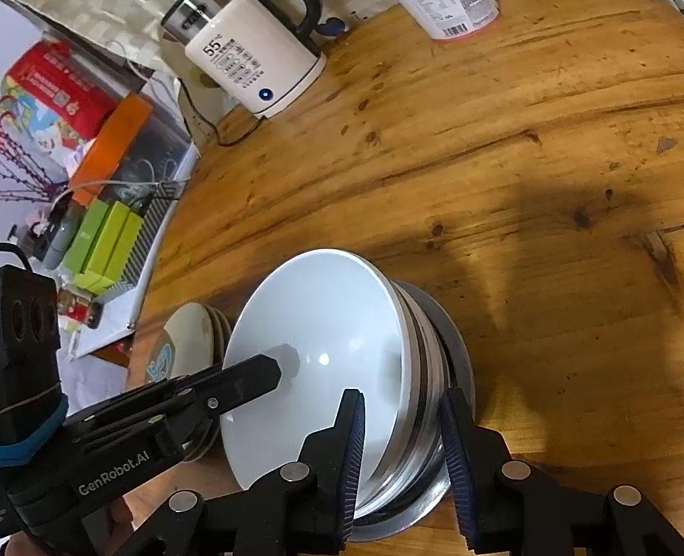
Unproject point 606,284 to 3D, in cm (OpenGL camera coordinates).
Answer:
(12.5, -0.1, -14.3)

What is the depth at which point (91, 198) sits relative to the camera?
66.1 centimetres

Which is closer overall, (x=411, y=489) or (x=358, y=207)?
(x=411, y=489)

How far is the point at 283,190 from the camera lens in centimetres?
37.5

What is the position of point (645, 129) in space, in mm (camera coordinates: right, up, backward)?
(177, 96, -154)

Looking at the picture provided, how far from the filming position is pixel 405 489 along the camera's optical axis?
4.71 inches

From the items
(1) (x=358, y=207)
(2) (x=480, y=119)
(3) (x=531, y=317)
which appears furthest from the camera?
(1) (x=358, y=207)

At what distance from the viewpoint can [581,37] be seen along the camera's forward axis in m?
0.21

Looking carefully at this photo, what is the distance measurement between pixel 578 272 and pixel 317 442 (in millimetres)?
146

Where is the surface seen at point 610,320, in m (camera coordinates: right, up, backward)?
(0.122, -0.018, -0.136)

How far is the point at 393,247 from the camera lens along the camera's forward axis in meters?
0.24

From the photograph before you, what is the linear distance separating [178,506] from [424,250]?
0.20 metres

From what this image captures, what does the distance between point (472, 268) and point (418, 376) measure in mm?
105

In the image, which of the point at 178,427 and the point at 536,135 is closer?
the point at 178,427

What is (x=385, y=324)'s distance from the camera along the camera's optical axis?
0.529ft

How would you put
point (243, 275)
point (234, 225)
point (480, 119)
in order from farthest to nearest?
point (234, 225)
point (243, 275)
point (480, 119)

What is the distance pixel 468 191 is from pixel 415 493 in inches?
7.03

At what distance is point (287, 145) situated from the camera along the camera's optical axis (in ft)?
1.39

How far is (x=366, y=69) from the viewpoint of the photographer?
0.40m

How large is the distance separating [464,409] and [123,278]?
2.205 ft

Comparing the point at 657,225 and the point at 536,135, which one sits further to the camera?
the point at 536,135

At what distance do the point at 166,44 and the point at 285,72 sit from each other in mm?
293

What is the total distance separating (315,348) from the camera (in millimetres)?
187
